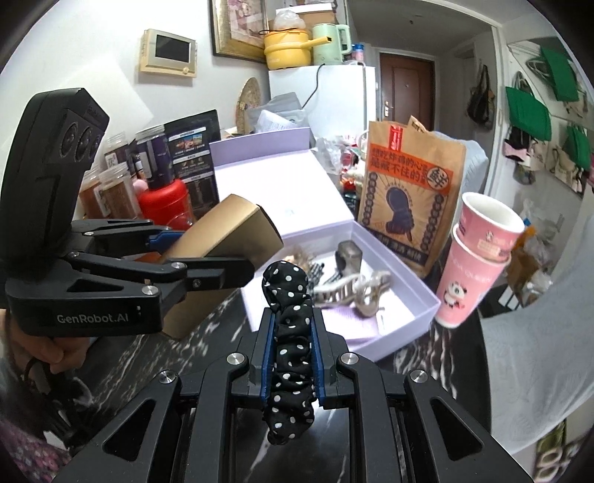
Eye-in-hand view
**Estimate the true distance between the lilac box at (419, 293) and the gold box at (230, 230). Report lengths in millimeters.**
261 mm.

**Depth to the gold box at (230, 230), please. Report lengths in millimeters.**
125 mm.

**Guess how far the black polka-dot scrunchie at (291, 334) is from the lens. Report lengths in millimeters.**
101 mm.

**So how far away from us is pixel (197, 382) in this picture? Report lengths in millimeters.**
67 mm.

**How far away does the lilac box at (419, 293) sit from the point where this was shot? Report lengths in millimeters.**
271 mm.

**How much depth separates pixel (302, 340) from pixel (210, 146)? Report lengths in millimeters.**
314 mm.

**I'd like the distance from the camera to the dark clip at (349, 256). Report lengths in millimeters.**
342 mm.

